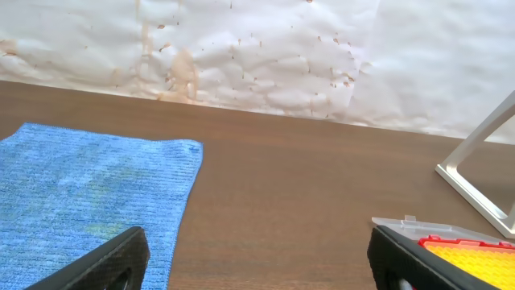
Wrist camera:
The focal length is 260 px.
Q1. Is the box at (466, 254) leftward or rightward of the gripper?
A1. right

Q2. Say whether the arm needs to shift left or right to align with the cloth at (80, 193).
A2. left

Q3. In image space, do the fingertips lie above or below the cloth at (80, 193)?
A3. below

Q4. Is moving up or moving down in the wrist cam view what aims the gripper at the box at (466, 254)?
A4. down

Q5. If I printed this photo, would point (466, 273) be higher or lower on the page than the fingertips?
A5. lower

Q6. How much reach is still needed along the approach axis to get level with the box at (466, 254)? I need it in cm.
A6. 12.2

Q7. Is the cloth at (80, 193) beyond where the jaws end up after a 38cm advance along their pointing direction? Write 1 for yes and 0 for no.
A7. 0

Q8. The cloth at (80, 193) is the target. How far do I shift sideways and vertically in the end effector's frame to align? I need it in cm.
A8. left by 22.5, down by 12.2

